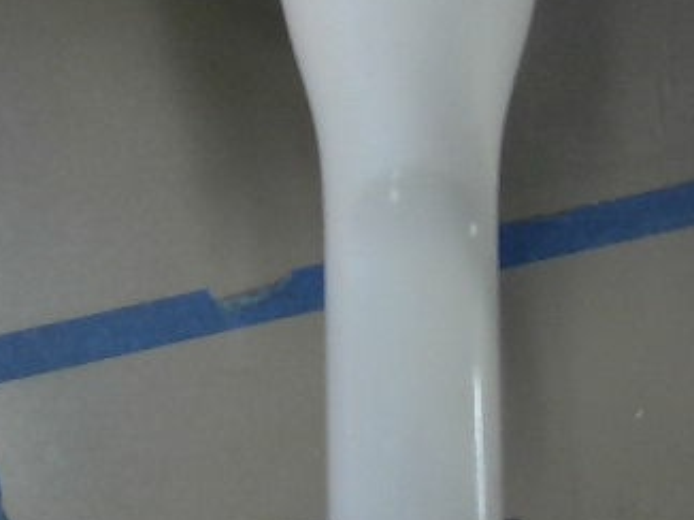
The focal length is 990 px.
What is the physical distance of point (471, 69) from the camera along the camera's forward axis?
127mm

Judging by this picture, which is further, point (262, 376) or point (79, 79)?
point (262, 376)

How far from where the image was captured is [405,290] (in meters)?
0.13

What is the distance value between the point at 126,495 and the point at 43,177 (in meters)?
0.07

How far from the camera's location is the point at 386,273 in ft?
0.42

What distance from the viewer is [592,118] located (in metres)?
0.20

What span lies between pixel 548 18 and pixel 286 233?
6.5 cm

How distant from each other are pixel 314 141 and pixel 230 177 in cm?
1.7

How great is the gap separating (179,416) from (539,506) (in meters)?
0.09

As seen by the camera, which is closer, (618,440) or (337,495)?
(337,495)

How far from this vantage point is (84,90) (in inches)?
6.93

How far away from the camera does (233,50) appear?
0.586 ft

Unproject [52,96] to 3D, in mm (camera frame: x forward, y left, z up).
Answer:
(175, 53, 29)

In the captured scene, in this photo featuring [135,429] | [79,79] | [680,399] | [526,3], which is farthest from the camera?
[680,399]

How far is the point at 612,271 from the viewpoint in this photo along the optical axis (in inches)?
8.29

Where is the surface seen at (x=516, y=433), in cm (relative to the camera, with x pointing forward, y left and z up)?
(22.0, -3.7, -3.8)

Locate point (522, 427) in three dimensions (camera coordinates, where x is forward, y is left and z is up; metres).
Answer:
(0.220, -0.039, -0.037)

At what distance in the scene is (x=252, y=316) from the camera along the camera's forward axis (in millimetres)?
197

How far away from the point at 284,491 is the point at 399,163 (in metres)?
0.11

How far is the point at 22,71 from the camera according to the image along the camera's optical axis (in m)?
0.17

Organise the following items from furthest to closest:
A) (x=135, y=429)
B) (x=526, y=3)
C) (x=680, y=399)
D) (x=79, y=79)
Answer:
(x=680, y=399) → (x=135, y=429) → (x=79, y=79) → (x=526, y=3)

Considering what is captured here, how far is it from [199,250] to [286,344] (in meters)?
0.03

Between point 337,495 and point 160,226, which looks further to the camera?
point 160,226
